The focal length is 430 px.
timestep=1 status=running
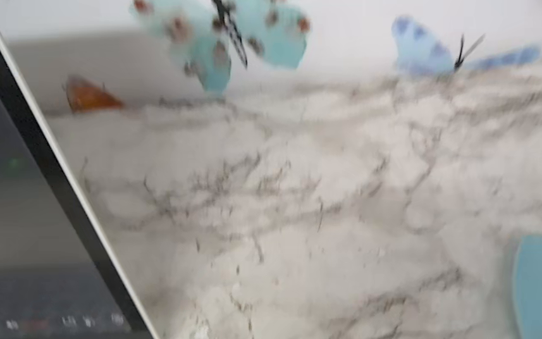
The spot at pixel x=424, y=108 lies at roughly 36cm from the camera.
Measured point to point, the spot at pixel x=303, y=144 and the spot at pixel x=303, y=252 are 10cm apart.
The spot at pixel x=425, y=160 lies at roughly 32cm from the camera.
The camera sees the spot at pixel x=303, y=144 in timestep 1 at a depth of 36cm.
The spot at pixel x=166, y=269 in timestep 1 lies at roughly 31cm from the camera.
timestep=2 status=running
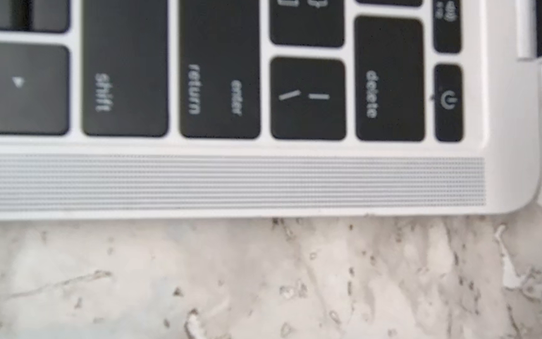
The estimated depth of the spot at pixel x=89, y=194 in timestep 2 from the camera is 9cm.
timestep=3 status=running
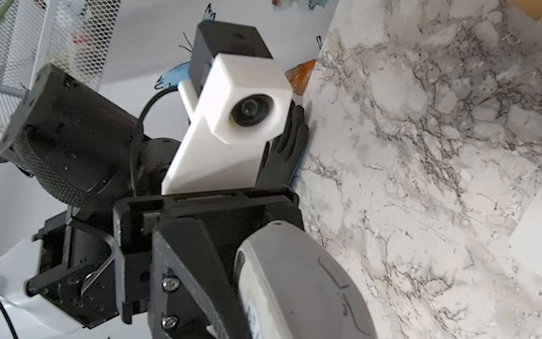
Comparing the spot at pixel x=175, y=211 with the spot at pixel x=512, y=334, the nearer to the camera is the spot at pixel x=175, y=211.
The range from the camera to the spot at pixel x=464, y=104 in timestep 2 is 10cm.
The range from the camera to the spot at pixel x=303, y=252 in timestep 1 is 30cm.
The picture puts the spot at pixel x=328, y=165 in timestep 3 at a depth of 56cm.
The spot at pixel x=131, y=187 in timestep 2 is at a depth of 9cm.
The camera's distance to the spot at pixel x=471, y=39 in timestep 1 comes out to 36cm.
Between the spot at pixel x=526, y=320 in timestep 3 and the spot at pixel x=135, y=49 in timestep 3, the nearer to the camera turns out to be the spot at pixel x=526, y=320 in timestep 3.
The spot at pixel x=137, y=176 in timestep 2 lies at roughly 9cm from the camera.
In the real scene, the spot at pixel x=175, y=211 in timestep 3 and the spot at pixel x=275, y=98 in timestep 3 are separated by 7cm, point to point.
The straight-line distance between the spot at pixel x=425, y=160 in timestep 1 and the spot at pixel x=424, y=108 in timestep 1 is 6cm.
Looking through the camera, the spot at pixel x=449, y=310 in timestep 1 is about 25cm away.
